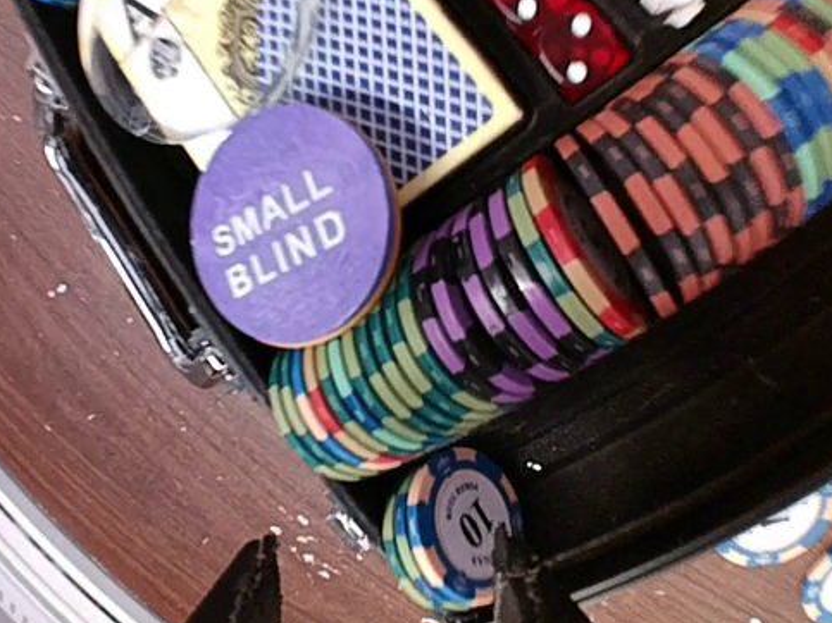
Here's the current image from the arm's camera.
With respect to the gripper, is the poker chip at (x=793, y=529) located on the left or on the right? Right.
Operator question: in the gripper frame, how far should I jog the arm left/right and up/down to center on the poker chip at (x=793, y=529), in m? Right 0.117 m; down 0.034 m.
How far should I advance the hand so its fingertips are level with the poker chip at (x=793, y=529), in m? About 0.020 m.
